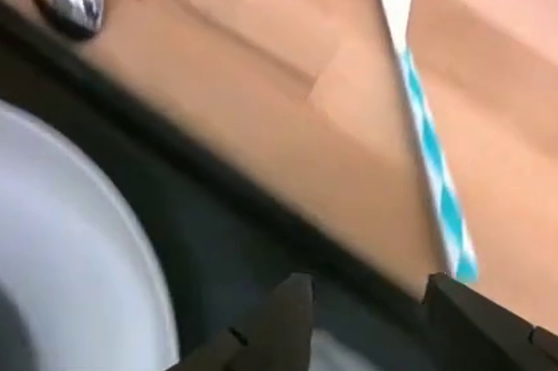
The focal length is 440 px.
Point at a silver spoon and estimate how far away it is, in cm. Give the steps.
Position in the image: (70, 6)
Endpoints: (42, 11), (103, 11)
Size in pixels = 103 - 42 = 61 px
True size ≈ 3.0 cm
Depth = focal length × true size / size in pixels = 440 × 3.0 / 61 = 21.6 cm
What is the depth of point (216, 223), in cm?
22.5
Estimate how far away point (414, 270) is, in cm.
22.2
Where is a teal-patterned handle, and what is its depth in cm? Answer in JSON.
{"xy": [441, 184], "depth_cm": 21.5}
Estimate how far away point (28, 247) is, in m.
0.225
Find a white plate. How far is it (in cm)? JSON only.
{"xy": [20, 208], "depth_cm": 22.3}
